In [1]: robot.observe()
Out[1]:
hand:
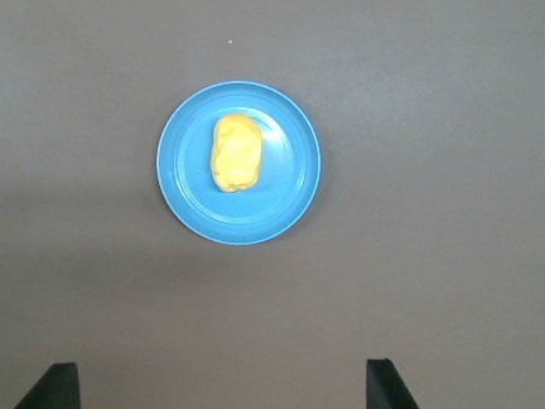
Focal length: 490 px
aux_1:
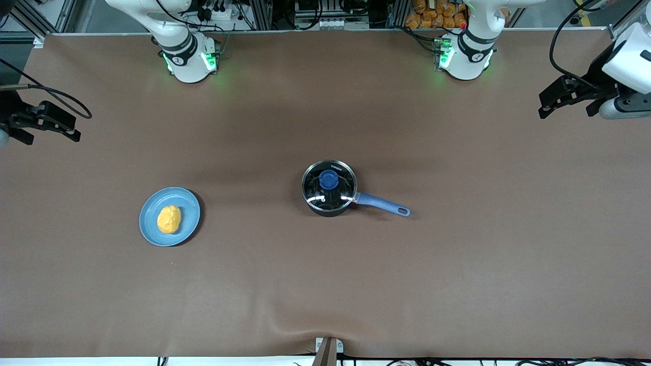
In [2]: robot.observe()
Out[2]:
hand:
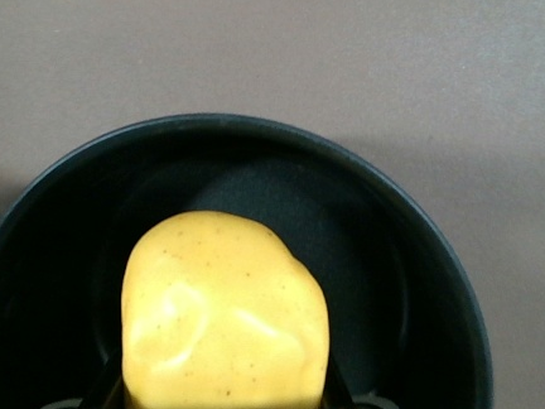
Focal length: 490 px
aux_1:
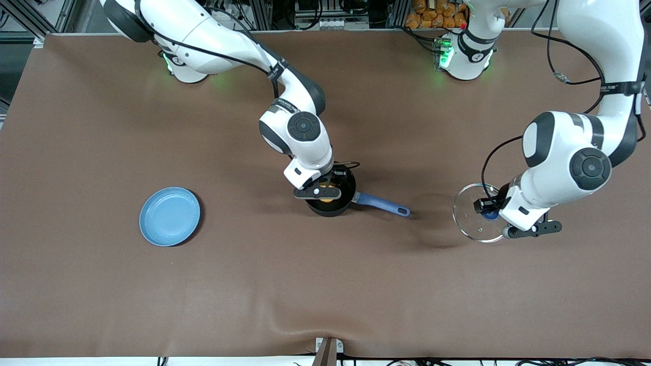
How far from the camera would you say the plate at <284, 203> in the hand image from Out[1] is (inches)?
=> 23.7 inches
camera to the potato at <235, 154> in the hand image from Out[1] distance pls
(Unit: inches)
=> 21.6 inches
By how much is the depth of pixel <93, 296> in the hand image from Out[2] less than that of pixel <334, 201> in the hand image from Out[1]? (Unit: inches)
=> 15.4 inches
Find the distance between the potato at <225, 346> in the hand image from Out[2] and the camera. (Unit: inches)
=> 4.4 inches
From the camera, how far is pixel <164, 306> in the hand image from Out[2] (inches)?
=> 4.4 inches
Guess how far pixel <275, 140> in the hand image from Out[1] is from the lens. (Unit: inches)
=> 23.4 inches
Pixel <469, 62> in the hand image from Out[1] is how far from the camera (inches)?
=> 23.2 inches
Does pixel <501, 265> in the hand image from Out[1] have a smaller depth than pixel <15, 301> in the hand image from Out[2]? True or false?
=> false
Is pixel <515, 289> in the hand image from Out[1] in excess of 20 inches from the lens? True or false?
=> true
